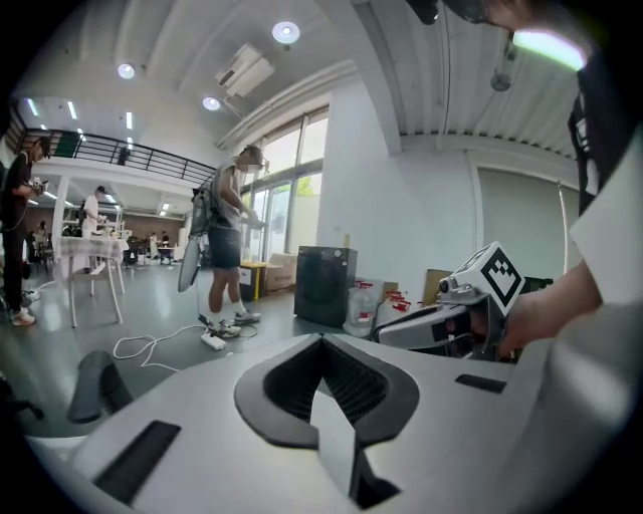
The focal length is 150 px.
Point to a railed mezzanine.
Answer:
(142, 156)

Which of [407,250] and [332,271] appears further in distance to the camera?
[407,250]

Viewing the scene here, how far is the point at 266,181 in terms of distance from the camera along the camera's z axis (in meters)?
3.691

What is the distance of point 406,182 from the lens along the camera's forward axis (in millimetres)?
1818

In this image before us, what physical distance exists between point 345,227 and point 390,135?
4.759 ft

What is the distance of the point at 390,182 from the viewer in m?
1.936

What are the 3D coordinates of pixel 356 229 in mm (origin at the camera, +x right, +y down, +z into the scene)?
(531, -441, 2225)

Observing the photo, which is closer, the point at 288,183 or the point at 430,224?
the point at 430,224

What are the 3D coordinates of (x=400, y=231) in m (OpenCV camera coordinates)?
(1.068, -0.367, 1.885)

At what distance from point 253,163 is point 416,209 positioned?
1.952 m

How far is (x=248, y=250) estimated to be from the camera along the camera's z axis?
2106 mm

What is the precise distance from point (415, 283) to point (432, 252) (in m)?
0.455

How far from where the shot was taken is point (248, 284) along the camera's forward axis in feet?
6.482

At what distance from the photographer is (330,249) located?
1539 millimetres

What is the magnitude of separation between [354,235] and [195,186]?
217.92 inches

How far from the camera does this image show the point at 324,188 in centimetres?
251.7

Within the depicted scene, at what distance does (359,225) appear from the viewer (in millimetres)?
2200

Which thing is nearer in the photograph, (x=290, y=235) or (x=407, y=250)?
(x=407, y=250)
